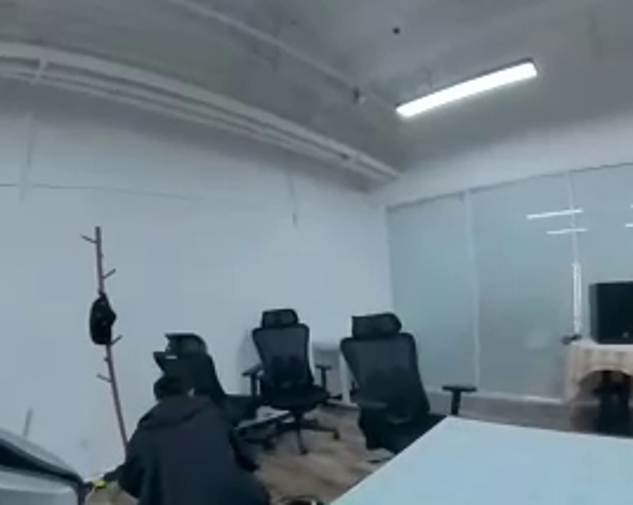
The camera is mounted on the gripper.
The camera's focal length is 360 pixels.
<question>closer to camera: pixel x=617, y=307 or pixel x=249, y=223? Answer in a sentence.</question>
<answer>Pixel x=617, y=307 is nearer the lens.</answer>
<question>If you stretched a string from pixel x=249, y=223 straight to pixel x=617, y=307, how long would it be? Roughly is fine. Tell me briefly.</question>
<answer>Straight line: 3.2 m.</answer>
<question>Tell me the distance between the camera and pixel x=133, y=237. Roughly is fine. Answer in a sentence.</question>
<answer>I'd say 2.6 m.</answer>
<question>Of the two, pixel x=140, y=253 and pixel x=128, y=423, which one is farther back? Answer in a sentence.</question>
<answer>Pixel x=140, y=253 is more distant.</answer>
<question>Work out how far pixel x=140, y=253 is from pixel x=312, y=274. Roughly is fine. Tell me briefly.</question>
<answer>1.7 m</answer>
